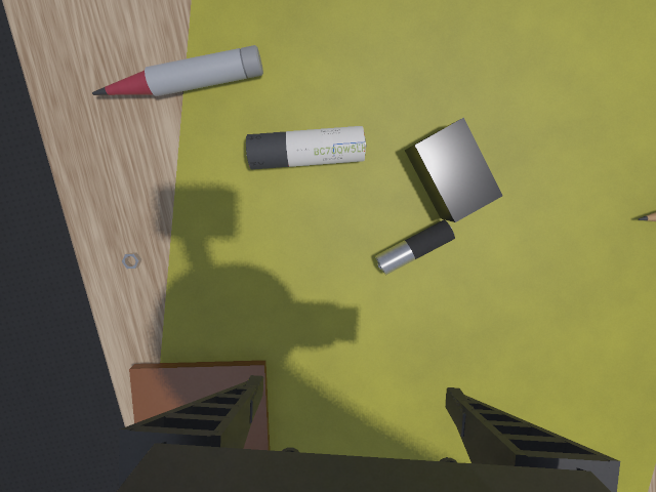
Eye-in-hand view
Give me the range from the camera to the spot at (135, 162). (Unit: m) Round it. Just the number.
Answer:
0.26
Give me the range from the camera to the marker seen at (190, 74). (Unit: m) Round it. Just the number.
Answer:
0.23
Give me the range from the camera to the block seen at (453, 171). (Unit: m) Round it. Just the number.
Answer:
0.23
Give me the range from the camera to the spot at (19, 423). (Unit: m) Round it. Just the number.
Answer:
1.17
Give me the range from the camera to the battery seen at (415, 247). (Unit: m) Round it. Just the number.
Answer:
0.25
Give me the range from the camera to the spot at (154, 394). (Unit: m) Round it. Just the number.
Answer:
0.27
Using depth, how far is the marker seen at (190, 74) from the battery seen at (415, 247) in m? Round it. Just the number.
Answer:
0.17
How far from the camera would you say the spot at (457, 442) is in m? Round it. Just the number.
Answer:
0.29
